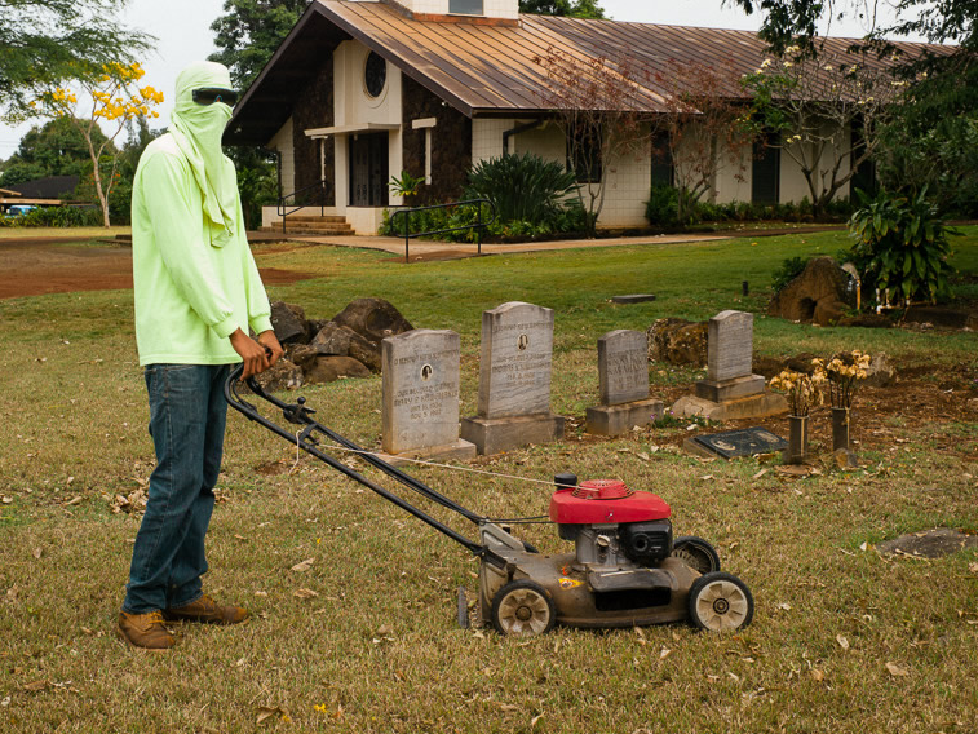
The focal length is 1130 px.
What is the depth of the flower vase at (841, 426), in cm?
678.5
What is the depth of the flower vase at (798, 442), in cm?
671.9
